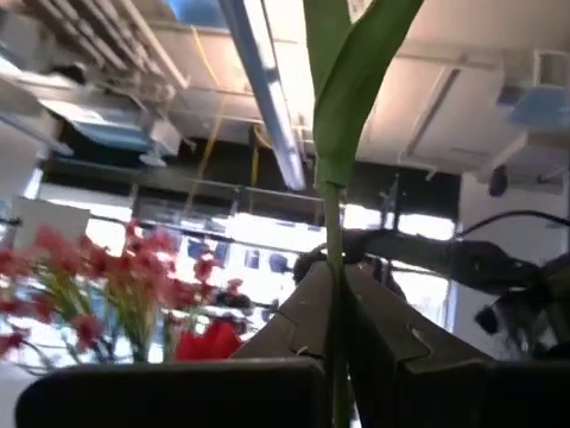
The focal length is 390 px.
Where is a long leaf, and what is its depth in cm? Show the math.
Location: (347, 96)
Edges: (329, 75), (377, 95)
Apparent span = √((377 − 329)² + (95 − 75)²) = 52 px
Actual span ≈ 1.5 cm
Distance = focal length × actual span ÷ apparent span = 390 × 1.5 ÷ 52 = 11.2 cm
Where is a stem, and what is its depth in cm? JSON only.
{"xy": [336, 237], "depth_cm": 10.6}
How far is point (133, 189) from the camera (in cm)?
499.2
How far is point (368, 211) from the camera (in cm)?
476.5
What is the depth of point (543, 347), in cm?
35.0
